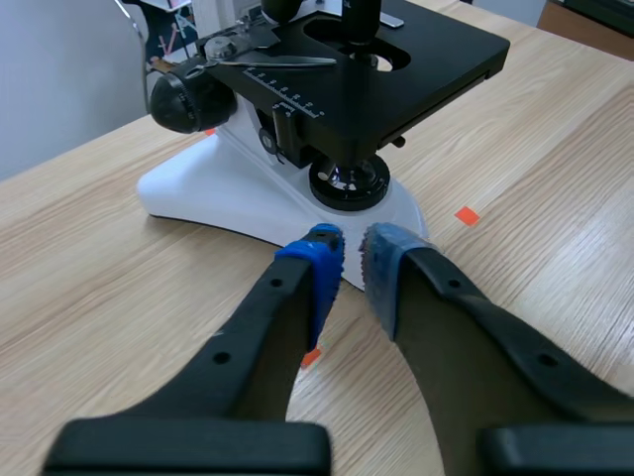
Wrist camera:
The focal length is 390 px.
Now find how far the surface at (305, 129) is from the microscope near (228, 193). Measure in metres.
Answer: Around 0.164 meters, point to point.
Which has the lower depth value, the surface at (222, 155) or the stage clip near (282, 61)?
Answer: Pretty sure it's the stage clip near (282, 61).
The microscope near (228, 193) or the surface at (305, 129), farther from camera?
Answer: the microscope near (228, 193)
